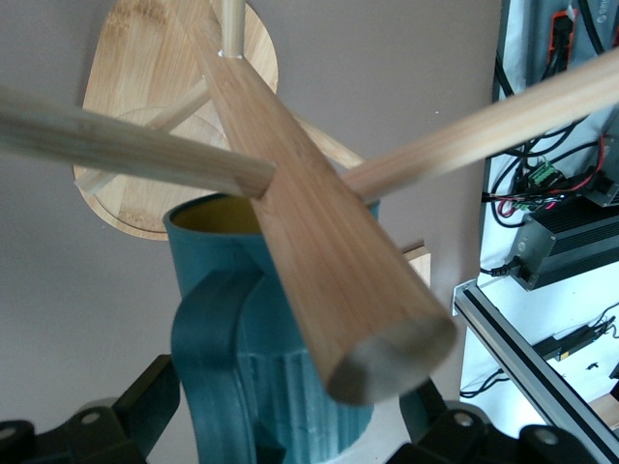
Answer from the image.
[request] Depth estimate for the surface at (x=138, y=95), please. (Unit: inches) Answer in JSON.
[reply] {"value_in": 10.8}
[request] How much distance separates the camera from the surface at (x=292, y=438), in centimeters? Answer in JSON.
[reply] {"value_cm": 12.6}
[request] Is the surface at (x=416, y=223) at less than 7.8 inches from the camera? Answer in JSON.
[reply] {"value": false}
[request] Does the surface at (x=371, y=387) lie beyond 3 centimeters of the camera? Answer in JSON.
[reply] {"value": true}
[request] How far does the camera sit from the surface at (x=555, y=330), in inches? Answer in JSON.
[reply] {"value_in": 34.4}
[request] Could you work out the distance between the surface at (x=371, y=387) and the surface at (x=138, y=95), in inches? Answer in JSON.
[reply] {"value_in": 11.2}
